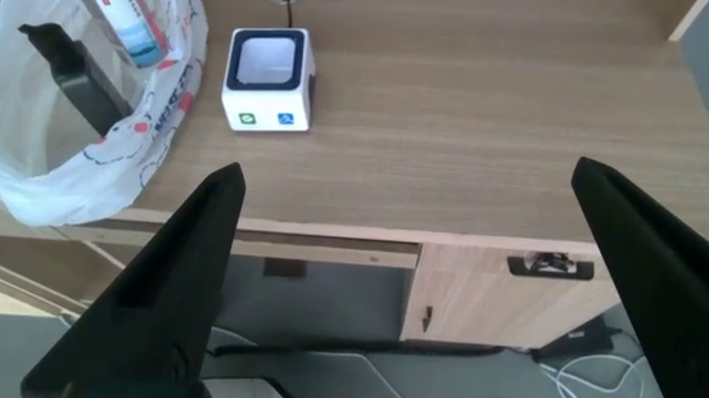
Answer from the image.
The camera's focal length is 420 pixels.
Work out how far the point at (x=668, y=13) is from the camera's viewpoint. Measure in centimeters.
57.8 cm
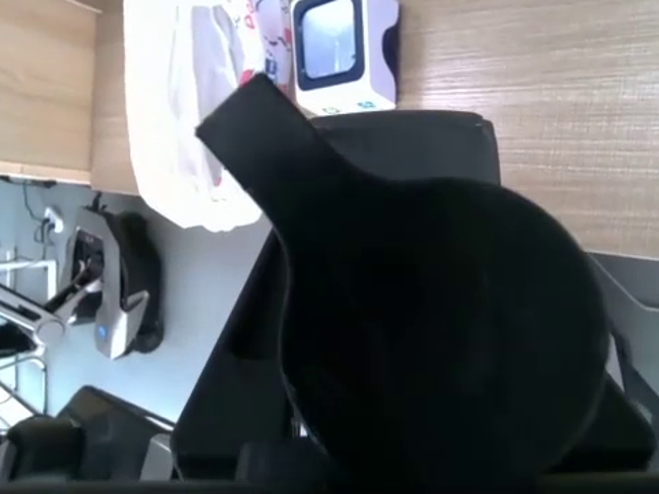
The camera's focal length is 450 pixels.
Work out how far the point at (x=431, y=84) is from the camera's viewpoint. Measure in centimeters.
43.9 cm
